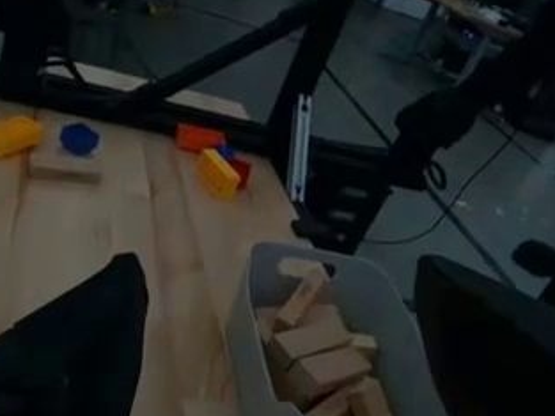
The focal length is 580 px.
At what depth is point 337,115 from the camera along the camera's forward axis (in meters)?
3.750

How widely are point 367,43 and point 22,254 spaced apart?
5042 millimetres

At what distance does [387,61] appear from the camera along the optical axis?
201.83 inches

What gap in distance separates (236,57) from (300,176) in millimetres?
180

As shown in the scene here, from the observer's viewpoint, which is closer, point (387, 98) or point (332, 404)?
point (332, 404)

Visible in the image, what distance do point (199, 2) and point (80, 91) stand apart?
404.2cm

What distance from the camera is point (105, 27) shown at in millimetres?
3428

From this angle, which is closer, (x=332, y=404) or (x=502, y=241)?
(x=332, y=404)

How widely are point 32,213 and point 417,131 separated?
60.8 centimetres

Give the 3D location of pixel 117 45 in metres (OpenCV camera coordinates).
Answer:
(-0.949, -0.967, 3.308)

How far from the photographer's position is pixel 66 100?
716 millimetres

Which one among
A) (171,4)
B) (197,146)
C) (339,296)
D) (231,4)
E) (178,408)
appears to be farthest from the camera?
(231,4)

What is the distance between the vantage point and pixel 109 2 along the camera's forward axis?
11.535ft

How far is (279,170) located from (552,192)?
145.96 inches

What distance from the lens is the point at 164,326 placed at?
486 mm

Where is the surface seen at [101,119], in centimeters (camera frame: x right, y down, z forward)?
(-23.3, -11.8, 74.2)

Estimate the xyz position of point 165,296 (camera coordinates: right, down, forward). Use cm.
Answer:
(-10.2, 8.0, 51.7)

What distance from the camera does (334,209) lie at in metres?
0.916

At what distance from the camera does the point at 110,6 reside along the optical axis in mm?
3520

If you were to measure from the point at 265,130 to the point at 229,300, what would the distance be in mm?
363

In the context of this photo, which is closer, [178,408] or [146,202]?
[178,408]

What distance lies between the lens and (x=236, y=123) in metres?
0.858

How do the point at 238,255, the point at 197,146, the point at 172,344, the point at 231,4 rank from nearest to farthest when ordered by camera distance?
1. the point at 172,344
2. the point at 238,255
3. the point at 197,146
4. the point at 231,4
